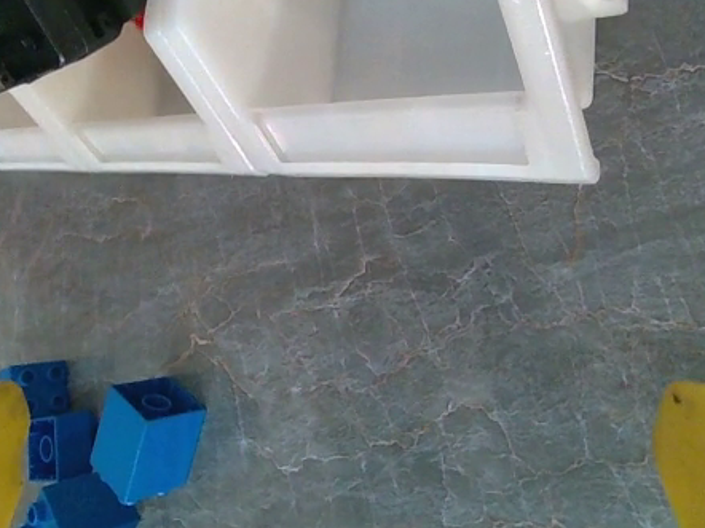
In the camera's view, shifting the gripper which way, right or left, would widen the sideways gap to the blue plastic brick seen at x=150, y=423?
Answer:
right
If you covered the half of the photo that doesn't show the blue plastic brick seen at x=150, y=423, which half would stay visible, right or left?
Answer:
left
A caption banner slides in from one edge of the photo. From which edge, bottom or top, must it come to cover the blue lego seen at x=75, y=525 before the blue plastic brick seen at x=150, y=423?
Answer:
bottom
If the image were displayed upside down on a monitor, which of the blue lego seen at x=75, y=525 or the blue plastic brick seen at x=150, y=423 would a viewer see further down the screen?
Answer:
the blue plastic brick
